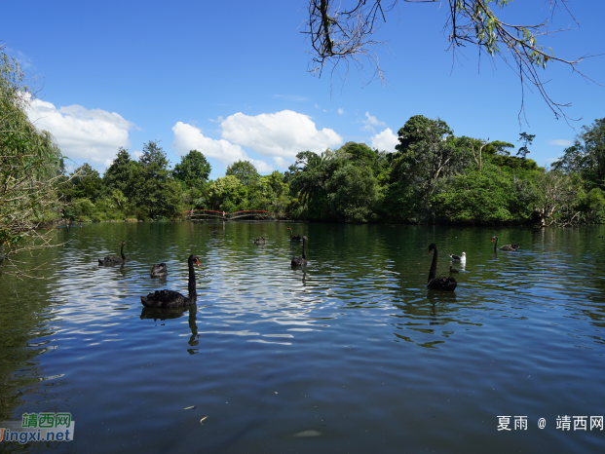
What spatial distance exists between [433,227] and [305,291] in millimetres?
46248

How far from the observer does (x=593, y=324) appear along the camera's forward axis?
8821 mm

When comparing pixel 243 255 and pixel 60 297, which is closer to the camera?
pixel 60 297

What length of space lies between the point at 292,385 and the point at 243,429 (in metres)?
1.30

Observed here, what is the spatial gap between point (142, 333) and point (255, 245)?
21402 mm

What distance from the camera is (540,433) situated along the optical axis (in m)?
4.54

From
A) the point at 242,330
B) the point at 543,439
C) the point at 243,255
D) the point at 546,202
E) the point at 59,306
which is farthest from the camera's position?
the point at 546,202

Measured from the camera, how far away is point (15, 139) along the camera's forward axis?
22.8 feet

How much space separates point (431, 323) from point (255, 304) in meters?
4.68

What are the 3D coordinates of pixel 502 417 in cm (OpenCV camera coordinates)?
(250, 238, 489)

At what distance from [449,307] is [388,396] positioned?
5.74m

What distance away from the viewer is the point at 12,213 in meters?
6.76

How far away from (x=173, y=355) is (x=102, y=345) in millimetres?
1625

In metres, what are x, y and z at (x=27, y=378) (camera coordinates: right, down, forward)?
(-4.26, 2.35, 6.02)

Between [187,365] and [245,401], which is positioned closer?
[245,401]

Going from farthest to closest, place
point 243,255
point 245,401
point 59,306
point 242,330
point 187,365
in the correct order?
point 243,255
point 59,306
point 242,330
point 187,365
point 245,401

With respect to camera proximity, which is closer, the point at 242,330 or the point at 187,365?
the point at 187,365

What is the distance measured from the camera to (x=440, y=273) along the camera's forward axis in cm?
1613

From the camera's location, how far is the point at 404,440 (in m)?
4.38

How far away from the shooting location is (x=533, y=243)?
3076 centimetres

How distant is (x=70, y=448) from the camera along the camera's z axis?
4259 mm

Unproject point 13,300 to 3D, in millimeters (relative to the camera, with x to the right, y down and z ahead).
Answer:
(-8262, 2103, 11101)

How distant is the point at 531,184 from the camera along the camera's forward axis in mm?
59321
